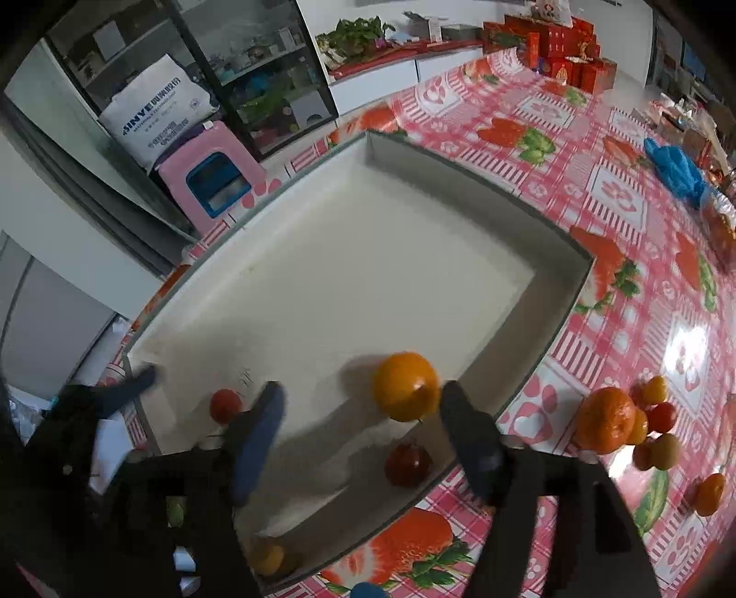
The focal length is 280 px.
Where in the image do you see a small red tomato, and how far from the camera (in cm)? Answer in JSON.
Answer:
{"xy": [225, 405], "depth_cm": 15.4}

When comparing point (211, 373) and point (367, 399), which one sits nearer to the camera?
point (367, 399)

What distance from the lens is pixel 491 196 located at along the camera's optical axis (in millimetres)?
171

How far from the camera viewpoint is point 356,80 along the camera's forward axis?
42.08 inches

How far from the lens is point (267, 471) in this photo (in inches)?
5.99

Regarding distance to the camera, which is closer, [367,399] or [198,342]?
[367,399]

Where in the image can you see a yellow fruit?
(267,556)

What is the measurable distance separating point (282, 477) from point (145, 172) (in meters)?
1.237

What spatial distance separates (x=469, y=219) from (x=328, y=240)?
10.9 cm

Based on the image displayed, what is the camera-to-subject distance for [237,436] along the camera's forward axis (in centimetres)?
8.0

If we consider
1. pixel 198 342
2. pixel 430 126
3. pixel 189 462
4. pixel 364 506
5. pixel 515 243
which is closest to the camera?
pixel 189 462

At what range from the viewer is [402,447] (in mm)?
130

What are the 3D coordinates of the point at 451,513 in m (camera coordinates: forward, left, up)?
(0.126, -0.052, -0.113)

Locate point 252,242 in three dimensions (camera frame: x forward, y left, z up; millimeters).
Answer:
(213, 88, 59)

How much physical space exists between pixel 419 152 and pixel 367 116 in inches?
3.38

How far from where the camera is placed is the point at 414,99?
0.820 ft

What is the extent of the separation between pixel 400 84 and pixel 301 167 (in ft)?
5.008

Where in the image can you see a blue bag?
[676,170]

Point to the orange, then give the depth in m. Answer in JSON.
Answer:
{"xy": [405, 386], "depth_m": 0.131}

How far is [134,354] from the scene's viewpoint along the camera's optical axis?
0.181m

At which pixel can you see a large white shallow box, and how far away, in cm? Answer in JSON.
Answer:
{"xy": [566, 294], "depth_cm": 14.7}

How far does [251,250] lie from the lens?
0.217 m
